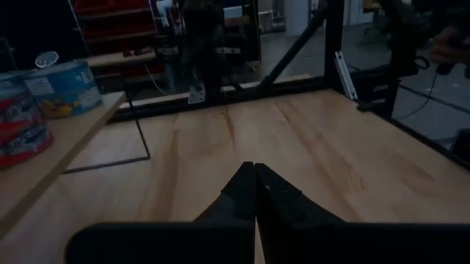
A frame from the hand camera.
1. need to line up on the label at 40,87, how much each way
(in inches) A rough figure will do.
Left by 11 inches / up by 0 inches.
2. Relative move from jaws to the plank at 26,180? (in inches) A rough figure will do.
Left by 8 inches / down by 2 inches / forward by 3 inches.
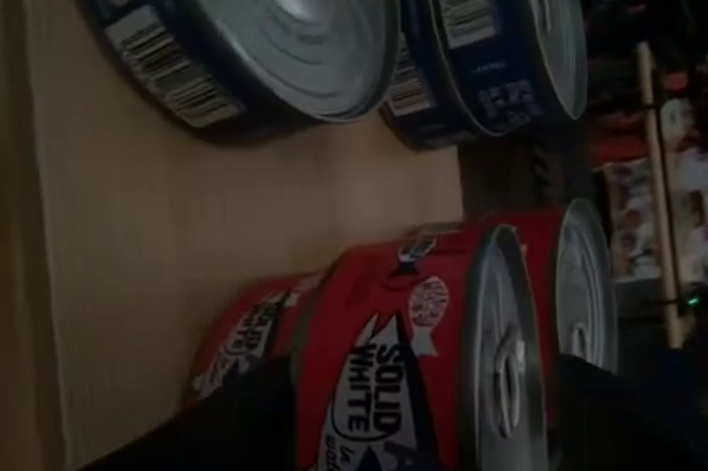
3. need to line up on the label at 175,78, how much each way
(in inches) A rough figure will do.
Left by 2 inches / up by 2 inches.
